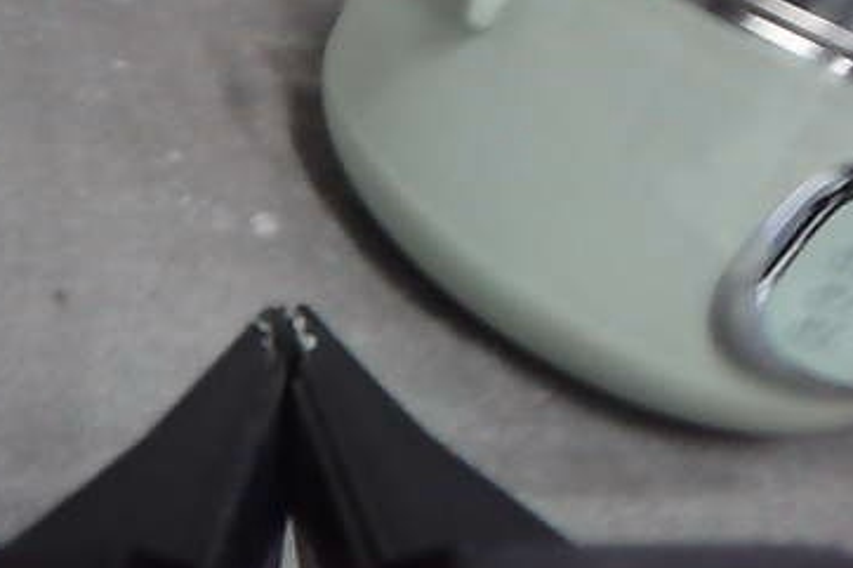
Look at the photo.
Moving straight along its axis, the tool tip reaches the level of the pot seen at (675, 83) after 153 millimeters.
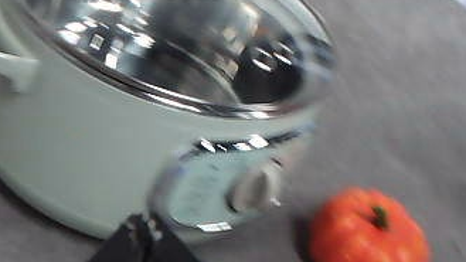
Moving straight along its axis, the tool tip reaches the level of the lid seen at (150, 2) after 341 millimeters.
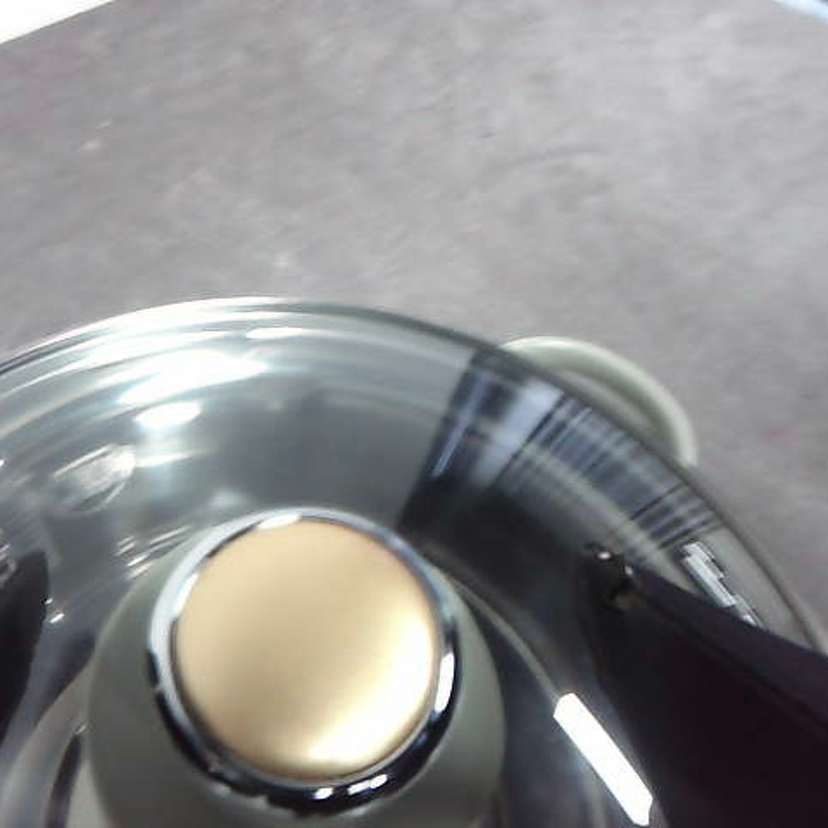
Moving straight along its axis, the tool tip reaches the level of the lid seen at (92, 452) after 84 millimeters.
